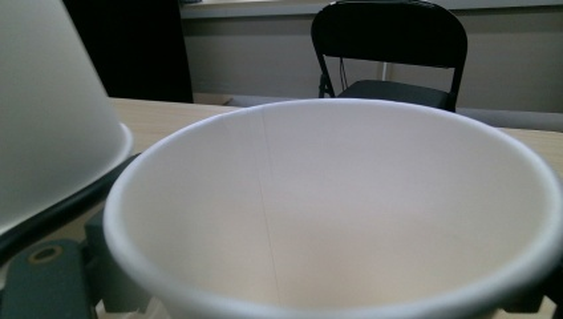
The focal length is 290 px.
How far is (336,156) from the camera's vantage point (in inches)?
4.02

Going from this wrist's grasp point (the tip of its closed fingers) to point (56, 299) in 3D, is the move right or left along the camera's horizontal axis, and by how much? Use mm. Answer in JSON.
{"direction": "left", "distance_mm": 50}

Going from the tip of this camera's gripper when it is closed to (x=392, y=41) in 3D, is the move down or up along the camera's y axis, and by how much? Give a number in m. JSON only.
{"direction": "up", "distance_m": 0.332}

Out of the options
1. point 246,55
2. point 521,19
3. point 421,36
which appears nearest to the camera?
point 421,36

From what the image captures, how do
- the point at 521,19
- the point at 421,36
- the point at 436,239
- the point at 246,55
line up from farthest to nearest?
the point at 246,55 → the point at 521,19 → the point at 421,36 → the point at 436,239

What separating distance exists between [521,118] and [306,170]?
1553 millimetres

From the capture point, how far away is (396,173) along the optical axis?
0.311ft

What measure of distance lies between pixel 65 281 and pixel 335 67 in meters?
1.412

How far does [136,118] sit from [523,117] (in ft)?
4.987

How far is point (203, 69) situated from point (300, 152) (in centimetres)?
164.6

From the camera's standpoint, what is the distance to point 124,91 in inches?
42.65

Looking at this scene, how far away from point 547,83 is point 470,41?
0.362 metres

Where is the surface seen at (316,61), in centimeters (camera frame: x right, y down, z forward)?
(17.4, -47.4, 140.5)

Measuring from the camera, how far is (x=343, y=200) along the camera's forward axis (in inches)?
4.01

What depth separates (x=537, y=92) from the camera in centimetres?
121.8

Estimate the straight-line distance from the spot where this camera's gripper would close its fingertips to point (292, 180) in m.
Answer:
0.009

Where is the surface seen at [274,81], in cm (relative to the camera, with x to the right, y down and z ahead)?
(-3.6, -41.0, 153.0)

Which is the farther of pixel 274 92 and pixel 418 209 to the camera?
pixel 274 92

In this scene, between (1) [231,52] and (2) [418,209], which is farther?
(1) [231,52]

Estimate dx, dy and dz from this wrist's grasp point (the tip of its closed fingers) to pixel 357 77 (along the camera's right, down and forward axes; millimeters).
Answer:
(361, -398, 1274)

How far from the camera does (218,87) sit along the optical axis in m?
1.639

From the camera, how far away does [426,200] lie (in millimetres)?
89

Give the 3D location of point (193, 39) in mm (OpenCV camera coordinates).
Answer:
(-468, -640, 1534)

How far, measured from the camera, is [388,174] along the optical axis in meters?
0.096

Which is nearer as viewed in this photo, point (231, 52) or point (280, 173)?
point (280, 173)

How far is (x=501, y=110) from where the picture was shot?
129.6cm

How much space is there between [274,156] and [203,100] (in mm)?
1593
